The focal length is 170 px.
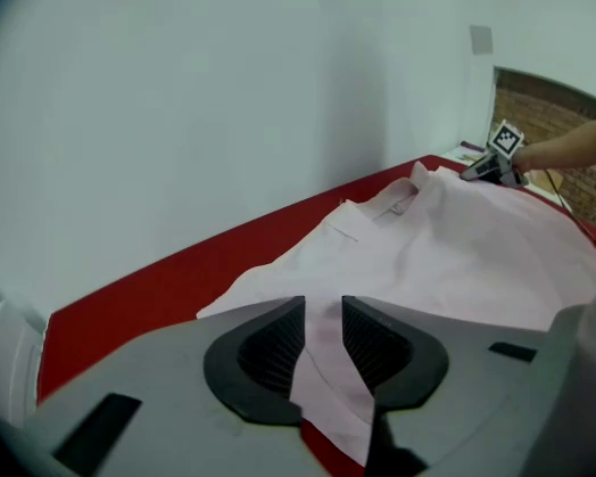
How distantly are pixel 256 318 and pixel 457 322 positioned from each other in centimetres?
9.6

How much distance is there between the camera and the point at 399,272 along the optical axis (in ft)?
0.514

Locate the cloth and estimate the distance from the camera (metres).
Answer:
[465,257], 0.150 metres

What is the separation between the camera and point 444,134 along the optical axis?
55.6 centimetres

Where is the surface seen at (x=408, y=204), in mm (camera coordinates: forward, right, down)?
(269, 201, -59)

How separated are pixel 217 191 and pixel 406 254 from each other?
0.262 m

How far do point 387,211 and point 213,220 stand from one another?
0.276 metres

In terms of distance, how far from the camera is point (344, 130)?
29.1 centimetres

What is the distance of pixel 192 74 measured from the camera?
0.137 metres

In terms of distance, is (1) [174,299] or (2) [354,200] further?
(2) [354,200]

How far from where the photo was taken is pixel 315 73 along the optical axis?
20.2cm

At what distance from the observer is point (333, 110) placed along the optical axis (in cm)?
25.8

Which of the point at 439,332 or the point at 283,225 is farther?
the point at 283,225

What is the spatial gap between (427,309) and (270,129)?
29.3 cm

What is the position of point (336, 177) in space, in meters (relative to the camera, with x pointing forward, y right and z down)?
(0.342, 0.080, -0.130)

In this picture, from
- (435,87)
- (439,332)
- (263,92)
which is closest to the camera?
(439,332)

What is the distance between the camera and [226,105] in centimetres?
17.9

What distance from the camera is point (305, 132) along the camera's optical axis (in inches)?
10.07
